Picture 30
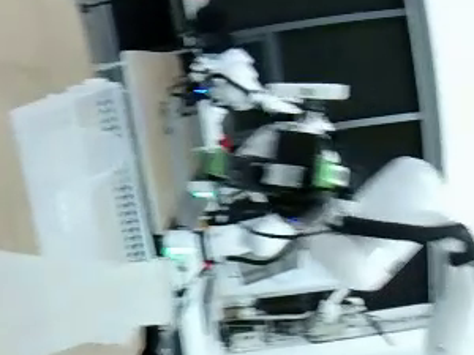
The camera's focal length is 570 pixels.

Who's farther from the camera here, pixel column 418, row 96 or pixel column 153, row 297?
As for pixel column 418, row 96 and pixel column 153, row 297, the farther away is pixel column 418, row 96.
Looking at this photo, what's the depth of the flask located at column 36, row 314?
Along the camera's viewing axis, the flask located at column 36, row 314 is 0.38 meters out.
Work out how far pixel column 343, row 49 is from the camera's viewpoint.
The camera depth at pixel column 343, row 49 is 4.50 meters.
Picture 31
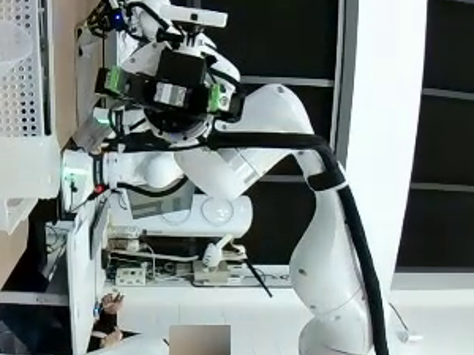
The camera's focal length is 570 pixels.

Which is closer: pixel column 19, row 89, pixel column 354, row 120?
When pixel column 19, row 89 and pixel column 354, row 120 are compared by distance to the camera, the closer is pixel column 19, row 89.
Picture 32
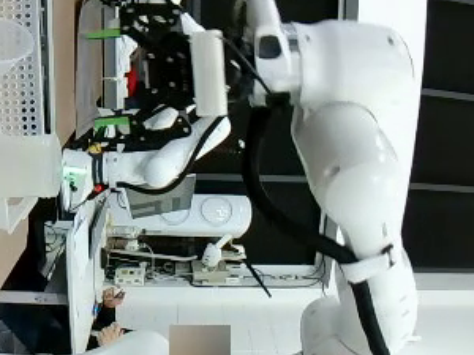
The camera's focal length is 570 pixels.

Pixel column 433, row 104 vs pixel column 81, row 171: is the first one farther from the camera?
Yep
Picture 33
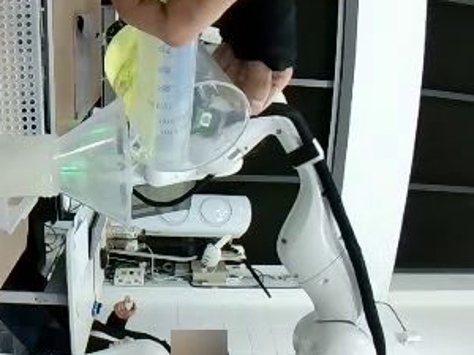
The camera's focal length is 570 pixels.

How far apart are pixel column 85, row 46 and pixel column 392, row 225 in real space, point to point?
In the real scene, pixel column 85, row 46 and pixel column 392, row 225 are separated by 3.62 meters, point to point.
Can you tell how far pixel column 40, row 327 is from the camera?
Pixel column 40, row 327 has a depth from the camera of 2.35 meters.
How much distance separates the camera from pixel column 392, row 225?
Looking through the camera, pixel column 392, row 225 is about 5.09 meters away.
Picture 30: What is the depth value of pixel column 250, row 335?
Measured from the camera, pixel column 250, row 335 is 4.98 meters away.
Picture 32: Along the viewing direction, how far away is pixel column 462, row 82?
Pixel column 462, row 82 sits 4.80 meters from the camera.
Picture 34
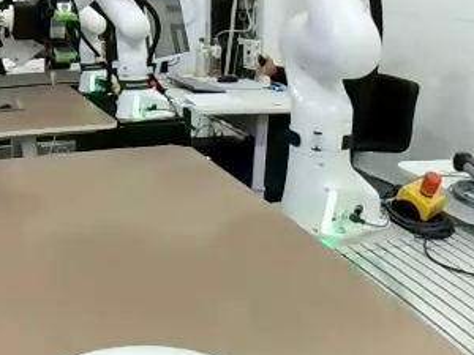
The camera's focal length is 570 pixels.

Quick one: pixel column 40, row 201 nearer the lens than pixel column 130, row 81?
Yep
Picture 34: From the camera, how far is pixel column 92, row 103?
The camera sees pixel column 92, row 103 at a depth of 2.27 meters.
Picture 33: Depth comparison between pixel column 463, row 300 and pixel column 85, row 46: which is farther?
Of pixel column 463, row 300 and pixel column 85, row 46, the more remote from the camera is pixel column 463, row 300.
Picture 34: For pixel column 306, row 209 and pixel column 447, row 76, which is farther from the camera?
Comparing pixel column 306, row 209 with pixel column 447, row 76, the object at greater depth is pixel column 447, row 76.
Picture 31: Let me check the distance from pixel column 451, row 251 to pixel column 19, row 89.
The segment joining pixel column 451, row 251 and pixel column 19, row 89 has a length of 5.37 meters.
